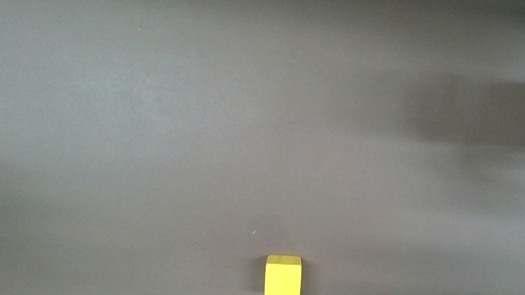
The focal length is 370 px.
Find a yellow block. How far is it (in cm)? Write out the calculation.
Pixel: (283, 268)
Endpoints: (265, 276), (301, 277)
Span in pixels = sqrt((301 - 265)^2 + (277 - 276)^2) = 36 px
Real span ≈ 5.0 cm
Distance from the camera = focal length * real span / span in pixels = 370 * 5.0 / 36 = 51.4 cm
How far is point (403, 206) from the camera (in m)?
0.547
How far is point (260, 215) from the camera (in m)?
0.552
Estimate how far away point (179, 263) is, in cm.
55.9
